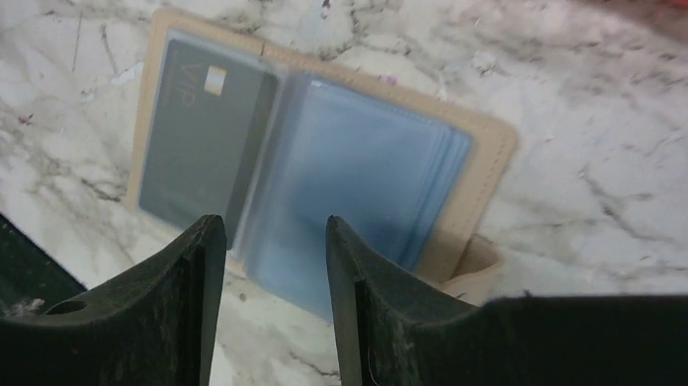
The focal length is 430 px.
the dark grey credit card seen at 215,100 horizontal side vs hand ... Left
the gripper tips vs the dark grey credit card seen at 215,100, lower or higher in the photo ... Lower
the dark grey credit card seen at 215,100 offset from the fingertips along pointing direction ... 6.6 centimeters
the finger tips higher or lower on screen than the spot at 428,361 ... Higher
